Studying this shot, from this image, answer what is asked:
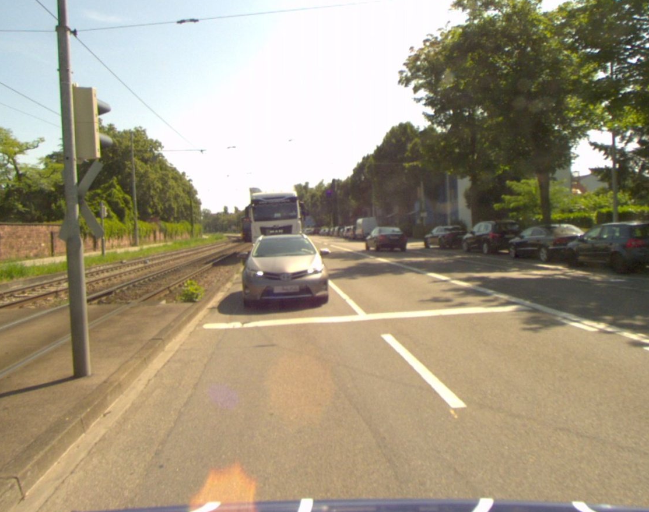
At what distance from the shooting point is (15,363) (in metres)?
6.65

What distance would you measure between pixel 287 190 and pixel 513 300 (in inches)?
671

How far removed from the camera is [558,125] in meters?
24.4

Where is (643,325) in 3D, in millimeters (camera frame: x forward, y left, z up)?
(7991, -4674, -1009)

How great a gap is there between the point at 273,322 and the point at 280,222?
1641 cm

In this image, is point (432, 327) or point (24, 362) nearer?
point (24, 362)

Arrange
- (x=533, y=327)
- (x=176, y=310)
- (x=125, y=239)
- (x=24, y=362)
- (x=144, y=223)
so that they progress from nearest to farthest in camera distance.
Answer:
1. (x=24, y=362)
2. (x=533, y=327)
3. (x=176, y=310)
4. (x=125, y=239)
5. (x=144, y=223)

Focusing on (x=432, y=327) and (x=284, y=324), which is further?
(x=284, y=324)

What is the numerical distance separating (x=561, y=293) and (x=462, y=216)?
42768 mm

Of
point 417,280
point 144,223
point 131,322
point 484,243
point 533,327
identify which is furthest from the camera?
point 144,223

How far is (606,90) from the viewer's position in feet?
47.6

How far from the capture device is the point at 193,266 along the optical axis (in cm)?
2575

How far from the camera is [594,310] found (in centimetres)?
944

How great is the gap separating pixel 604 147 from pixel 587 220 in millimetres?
19740

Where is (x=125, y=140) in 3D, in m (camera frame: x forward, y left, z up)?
(68.69, 26.31, 15.24)

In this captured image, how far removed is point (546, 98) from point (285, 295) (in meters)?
19.3

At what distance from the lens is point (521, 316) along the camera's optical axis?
903 cm

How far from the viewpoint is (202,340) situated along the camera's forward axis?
8381 mm

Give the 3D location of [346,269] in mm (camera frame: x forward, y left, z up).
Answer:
(19788, -772, -474)

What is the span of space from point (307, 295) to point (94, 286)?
9.67 meters

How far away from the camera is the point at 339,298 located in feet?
39.9

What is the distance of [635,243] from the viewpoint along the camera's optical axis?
15171 mm
